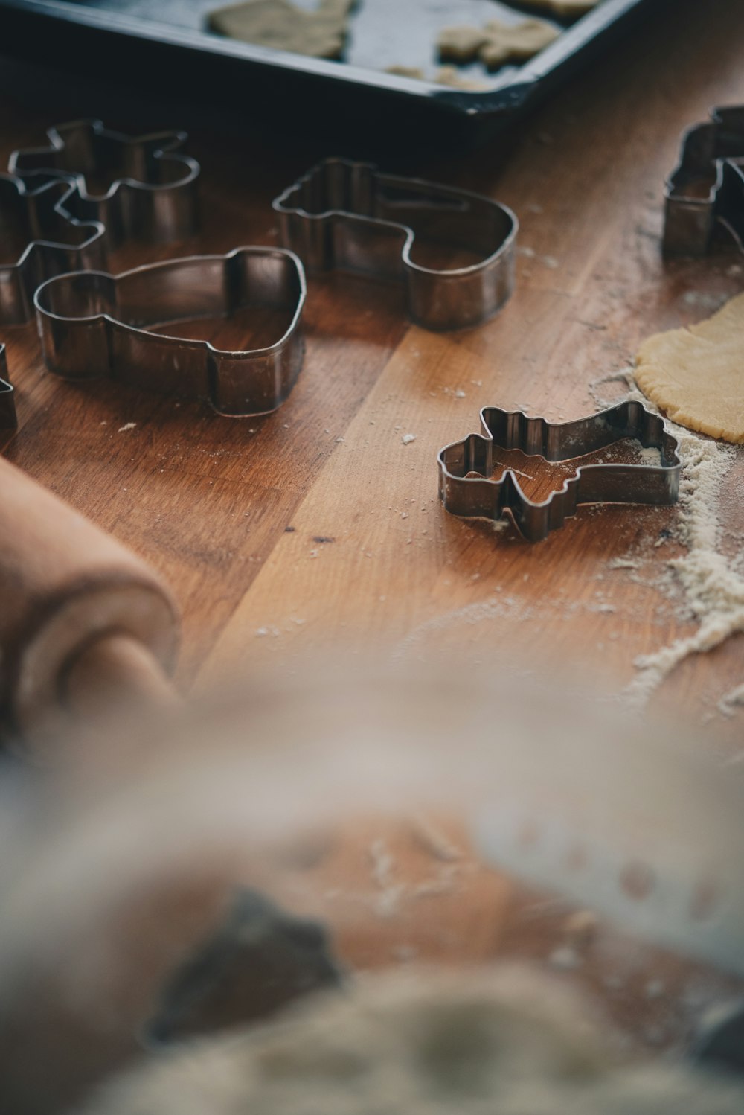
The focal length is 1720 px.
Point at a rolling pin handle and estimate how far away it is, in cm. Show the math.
Pixel: (114, 678)
Endpoints: (60, 680), (165, 675)
Apparent size = √((165 - 60)² + (680 - 675)²) = 105 px
Real size ≈ 2.4 cm
Distance = focal length × real size / apparent size = 1720 × 2.4 / 105 = 39.3 cm
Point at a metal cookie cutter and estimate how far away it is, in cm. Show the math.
Pixel: (175, 295)
Endpoints: (39, 324), (300, 333)
Apparent size = √((300 - 39)² + (333 - 324)²) = 261 px
Real size ≈ 8.2 cm
Distance = focal length × real size / apparent size = 1720 × 8.2 / 261 = 54.0 cm
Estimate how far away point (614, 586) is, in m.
0.467
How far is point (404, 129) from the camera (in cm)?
59.1
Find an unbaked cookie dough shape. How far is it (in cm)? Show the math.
Pixel: (495, 42)
Endpoints: (437, 47), (559, 33)
Apparent size = √((559 - 437)² + (47 - 33)²) = 123 px
Real size ≈ 4.7 cm
Distance = focal length × real size / apparent size = 1720 × 4.7 / 123 = 65.7 cm
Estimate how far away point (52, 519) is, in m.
0.410
